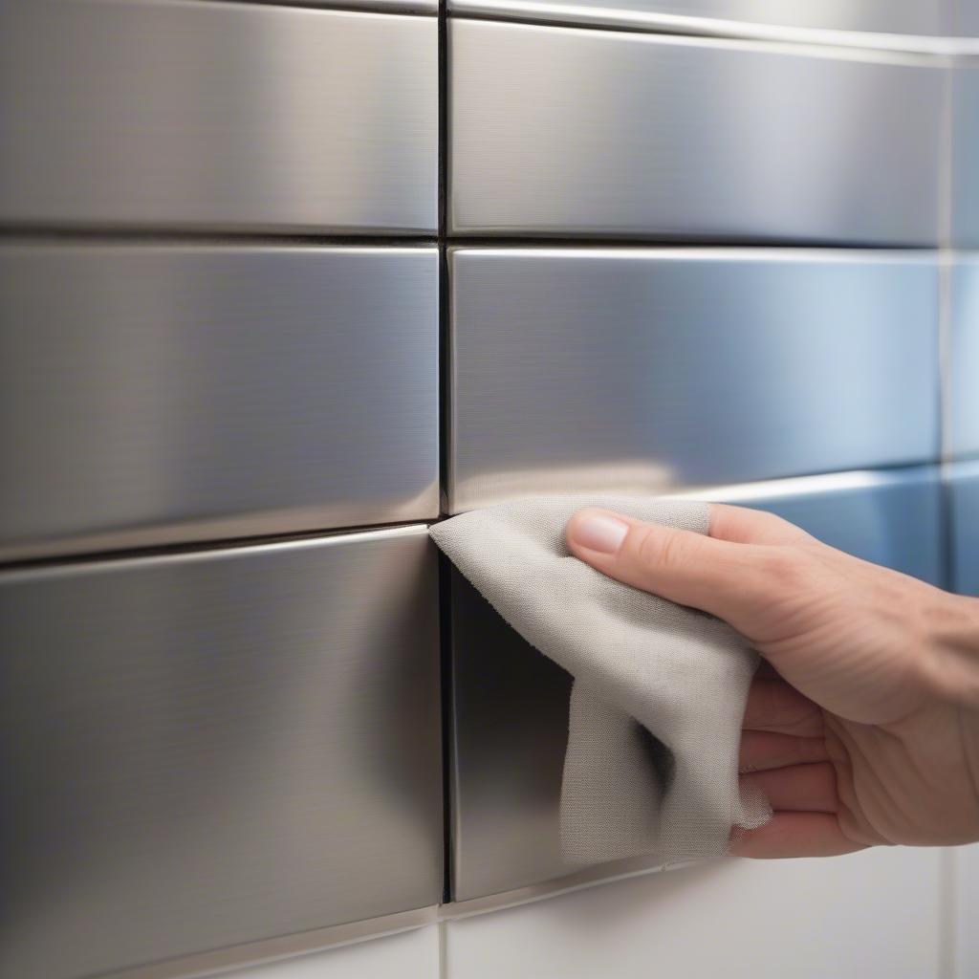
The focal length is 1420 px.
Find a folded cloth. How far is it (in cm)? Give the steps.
Position in the image: (621, 682)
Edges: (525, 502), (716, 855)
Span in pixels = √((716 - 525)² + (855 - 502)²) = 401 px
Physical span ≈ 11.3 cm
Depth = focal length · physical span / span in pixels = 1420 · 11.3 / 401 = 40.0 cm
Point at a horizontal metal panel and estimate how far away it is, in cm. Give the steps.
Position in the image: (688, 138)
Edges: (453, 122), (935, 154)
Span in pixels = √((935 - 453)² + (154 - 122)²) = 483 px
Physical span ≈ 15.0 cm
Depth = focal length · physical span / span in pixels = 1420 · 15.0 / 483 = 44.1 cm
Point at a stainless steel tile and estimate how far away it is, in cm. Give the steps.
Position in the image: (537, 688)
Edges: (455, 794), (929, 469)
Span in pixels = √((929 - 455)² + (794 - 469)²) = 575 px
Physical span ≈ 17.8 cm
Depth = focal length · physical span / span in pixels = 1420 · 17.8 / 575 = 44.0 cm
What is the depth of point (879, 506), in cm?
48.1
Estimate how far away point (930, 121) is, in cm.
47.9
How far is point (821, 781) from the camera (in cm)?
45.8
